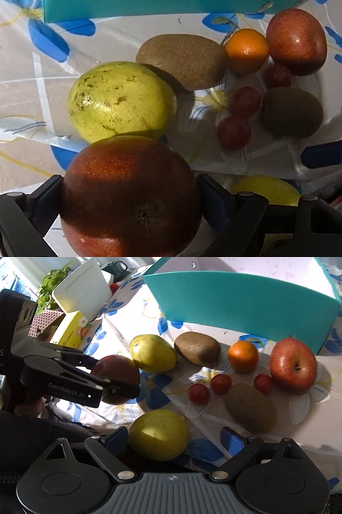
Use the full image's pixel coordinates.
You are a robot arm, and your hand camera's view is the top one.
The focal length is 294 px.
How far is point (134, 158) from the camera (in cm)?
12.1
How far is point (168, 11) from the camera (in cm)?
26.3
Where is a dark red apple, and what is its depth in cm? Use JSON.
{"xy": [128, 203], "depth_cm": 10.9}
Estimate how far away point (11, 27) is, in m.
0.23
